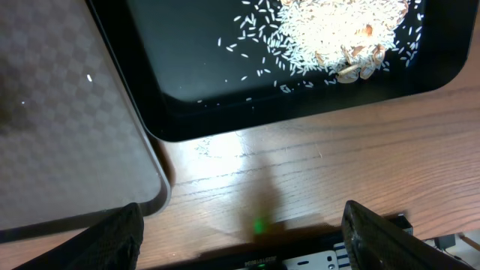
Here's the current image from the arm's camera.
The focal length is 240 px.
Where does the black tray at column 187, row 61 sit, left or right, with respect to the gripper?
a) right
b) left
b
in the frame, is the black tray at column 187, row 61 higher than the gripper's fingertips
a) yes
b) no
a
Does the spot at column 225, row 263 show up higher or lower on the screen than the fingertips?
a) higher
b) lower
b
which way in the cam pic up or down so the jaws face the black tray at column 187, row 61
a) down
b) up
b
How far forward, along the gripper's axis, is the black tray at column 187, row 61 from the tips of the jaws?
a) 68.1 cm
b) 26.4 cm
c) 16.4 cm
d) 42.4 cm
c
